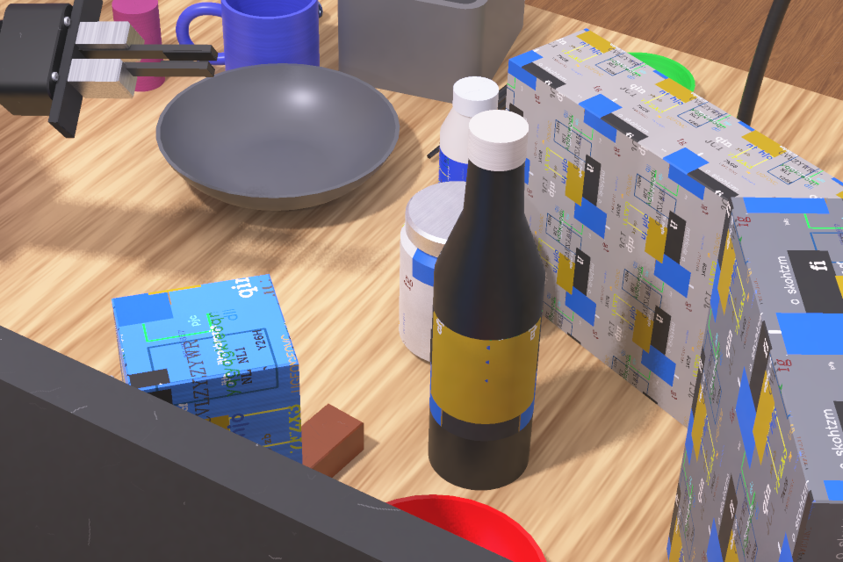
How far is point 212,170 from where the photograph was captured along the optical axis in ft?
3.761

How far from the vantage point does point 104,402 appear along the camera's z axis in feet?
1.651

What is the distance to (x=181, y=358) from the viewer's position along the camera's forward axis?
682 mm

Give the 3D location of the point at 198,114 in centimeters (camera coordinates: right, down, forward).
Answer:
(-16.5, -12.3, 117.0)

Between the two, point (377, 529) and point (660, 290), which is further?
point (660, 290)

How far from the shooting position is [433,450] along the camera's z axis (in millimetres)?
917

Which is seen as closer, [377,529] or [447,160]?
[377,529]

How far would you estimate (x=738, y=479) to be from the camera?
0.702 meters

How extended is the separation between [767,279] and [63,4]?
43.2 cm

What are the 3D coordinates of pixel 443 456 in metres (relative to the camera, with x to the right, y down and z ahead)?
(0.013, 0.101, 0.908)

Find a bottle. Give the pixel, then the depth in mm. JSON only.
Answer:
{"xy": [486, 317], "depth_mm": 830}

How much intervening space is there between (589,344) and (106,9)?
0.568m

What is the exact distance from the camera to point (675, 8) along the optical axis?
2727 mm

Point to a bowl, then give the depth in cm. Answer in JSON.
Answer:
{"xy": [277, 135], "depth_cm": 118.6}

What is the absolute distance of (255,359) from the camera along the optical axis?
0.683m

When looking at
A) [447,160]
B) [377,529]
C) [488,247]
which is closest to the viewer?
[377,529]

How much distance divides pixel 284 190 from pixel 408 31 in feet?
0.563

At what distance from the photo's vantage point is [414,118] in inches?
47.88

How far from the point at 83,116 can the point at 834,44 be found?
174.2 cm
